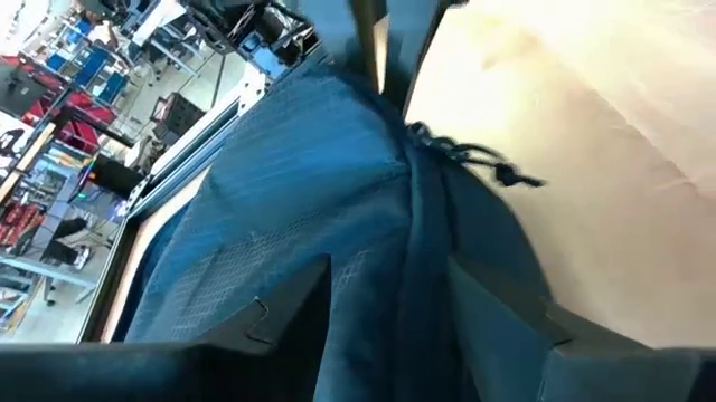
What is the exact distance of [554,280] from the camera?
0.16 m

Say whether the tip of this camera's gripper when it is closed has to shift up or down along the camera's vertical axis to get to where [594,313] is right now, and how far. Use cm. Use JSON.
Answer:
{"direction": "down", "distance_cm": 2.6}

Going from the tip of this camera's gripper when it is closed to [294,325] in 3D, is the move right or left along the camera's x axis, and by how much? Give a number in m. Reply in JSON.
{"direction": "left", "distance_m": 0.022}

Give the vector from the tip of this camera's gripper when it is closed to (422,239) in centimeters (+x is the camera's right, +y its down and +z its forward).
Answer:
(0.9, -0.8, 0.5)

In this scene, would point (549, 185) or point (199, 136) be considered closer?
point (549, 185)

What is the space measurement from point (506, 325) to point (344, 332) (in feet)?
0.17

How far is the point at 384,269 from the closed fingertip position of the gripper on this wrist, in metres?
0.005

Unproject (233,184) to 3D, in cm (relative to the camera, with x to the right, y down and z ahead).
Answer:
(-6.0, -0.9, 17.0)

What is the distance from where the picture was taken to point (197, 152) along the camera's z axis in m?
0.54

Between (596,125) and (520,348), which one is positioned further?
(596,125)

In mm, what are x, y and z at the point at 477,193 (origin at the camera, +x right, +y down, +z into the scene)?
(43, -4, 133)

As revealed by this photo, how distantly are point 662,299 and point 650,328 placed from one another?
0.01 metres

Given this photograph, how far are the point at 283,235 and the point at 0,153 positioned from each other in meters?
4.47

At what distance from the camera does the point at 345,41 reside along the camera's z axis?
0.14 m

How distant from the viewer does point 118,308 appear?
1.577 feet

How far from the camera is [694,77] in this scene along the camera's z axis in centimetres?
16.8

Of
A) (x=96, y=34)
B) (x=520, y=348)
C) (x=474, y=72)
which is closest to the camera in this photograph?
(x=520, y=348)

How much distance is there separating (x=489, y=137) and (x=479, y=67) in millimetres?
71

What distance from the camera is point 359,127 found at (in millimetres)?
134

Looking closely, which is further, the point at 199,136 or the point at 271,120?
the point at 199,136

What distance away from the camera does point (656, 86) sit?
0.582 ft

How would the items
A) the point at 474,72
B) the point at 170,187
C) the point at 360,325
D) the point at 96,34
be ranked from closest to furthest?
the point at 360,325, the point at 474,72, the point at 170,187, the point at 96,34

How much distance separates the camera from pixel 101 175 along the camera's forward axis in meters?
3.38

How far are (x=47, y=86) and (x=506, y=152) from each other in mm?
4967

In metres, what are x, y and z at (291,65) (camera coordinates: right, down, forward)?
(-0.083, -0.167, 0.434)

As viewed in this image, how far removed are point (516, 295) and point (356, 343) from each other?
0.162 ft

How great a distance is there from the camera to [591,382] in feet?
0.17
